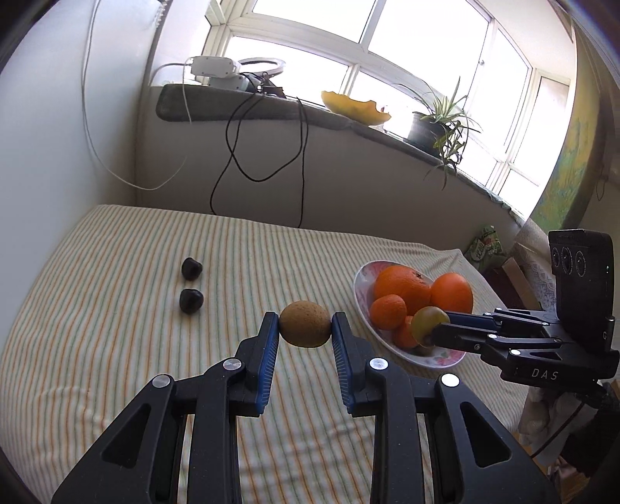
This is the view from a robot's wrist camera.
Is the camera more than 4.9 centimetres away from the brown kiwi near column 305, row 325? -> Yes.
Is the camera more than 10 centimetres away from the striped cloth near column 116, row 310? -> Yes.
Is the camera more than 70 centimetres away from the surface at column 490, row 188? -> Yes.
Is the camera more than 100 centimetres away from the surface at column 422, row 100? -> No.
